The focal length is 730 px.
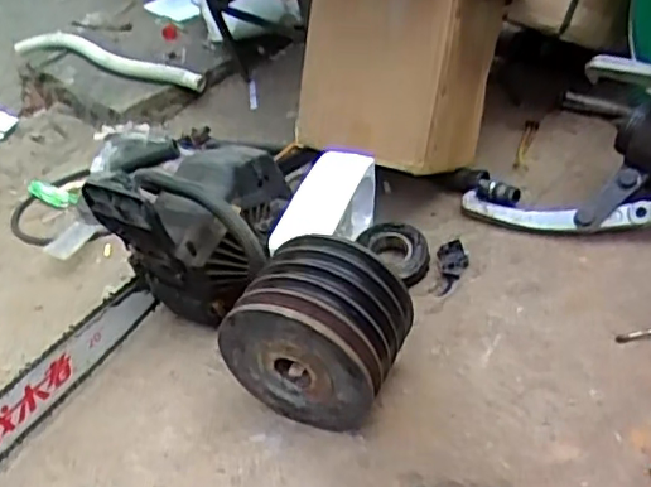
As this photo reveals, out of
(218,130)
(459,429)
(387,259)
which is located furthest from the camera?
(218,130)

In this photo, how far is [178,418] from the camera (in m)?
0.947

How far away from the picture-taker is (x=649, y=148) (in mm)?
819

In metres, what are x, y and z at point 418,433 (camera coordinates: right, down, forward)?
(0.111, 0.228, 0.874)

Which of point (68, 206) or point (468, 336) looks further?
point (68, 206)

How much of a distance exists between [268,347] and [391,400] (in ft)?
0.605

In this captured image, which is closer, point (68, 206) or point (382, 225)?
point (382, 225)

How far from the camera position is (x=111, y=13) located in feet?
3.388

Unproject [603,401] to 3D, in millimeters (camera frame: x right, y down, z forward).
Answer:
(317, 180, 833)

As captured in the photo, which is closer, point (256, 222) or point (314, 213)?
point (256, 222)

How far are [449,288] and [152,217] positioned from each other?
394 mm

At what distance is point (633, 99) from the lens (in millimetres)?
776

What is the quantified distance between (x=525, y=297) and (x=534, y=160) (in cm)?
17.6

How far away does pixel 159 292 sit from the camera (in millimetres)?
999

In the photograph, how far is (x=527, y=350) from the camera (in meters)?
0.897

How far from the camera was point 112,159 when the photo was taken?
113.6 cm

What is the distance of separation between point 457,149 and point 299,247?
0.843 ft

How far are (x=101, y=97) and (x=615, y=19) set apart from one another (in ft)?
2.477

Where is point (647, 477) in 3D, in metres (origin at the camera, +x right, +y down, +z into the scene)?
(0.340, 0.247, 0.773)

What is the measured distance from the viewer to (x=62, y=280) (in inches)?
42.48

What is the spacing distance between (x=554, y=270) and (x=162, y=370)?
1.771ft

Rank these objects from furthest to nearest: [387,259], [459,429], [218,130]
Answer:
[218,130] → [387,259] → [459,429]

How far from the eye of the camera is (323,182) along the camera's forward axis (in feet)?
3.220
